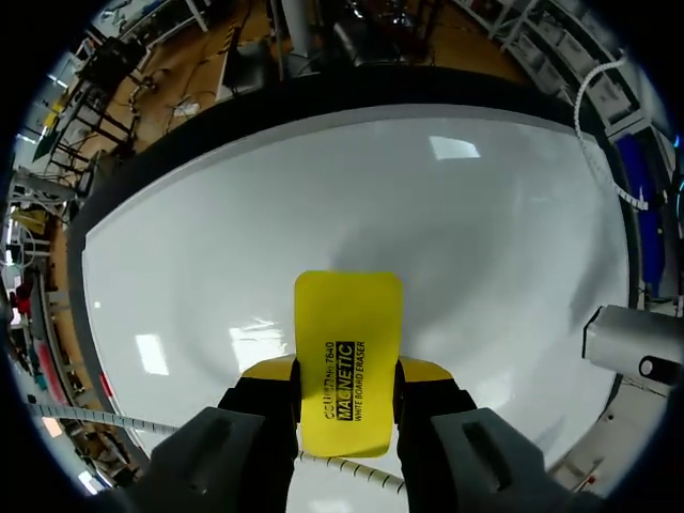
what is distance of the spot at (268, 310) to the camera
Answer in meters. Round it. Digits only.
0.15
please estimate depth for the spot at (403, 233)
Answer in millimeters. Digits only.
153
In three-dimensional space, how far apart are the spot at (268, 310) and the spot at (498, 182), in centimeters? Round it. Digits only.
21
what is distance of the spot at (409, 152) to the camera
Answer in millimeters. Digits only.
155
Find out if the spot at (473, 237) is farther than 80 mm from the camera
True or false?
True
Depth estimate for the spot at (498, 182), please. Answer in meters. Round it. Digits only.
0.15
